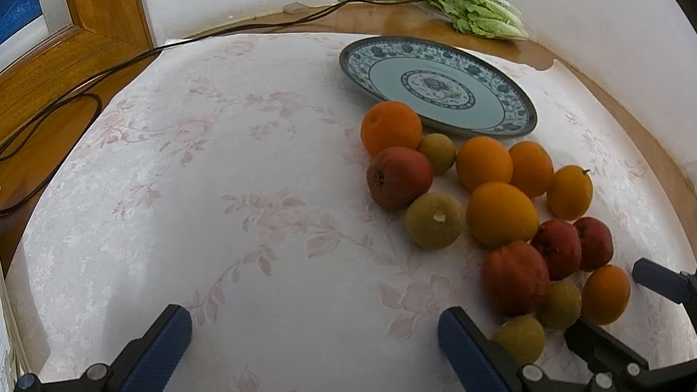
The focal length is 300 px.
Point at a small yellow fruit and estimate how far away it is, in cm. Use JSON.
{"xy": [435, 215], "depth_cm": 11.7}
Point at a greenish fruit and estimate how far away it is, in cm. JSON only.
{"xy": [521, 335], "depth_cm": 8.8}
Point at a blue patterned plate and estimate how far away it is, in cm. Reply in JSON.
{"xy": [456, 91], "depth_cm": 22.0}
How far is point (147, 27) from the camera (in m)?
0.299
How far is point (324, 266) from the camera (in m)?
0.128
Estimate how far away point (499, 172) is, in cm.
13.2
